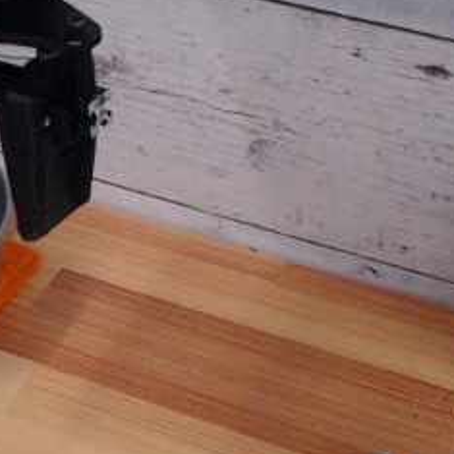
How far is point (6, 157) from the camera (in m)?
0.330
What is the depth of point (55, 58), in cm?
31.8
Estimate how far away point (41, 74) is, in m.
0.313
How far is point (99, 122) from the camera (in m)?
0.319
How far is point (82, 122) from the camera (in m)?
0.316
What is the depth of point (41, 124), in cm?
31.6
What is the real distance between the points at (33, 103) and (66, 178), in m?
0.040
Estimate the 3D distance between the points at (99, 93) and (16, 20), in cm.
2.9
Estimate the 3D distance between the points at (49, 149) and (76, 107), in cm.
1.5
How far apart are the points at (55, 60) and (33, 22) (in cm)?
1.2
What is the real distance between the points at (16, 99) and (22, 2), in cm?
2.9
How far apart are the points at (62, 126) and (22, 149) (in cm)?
1.3
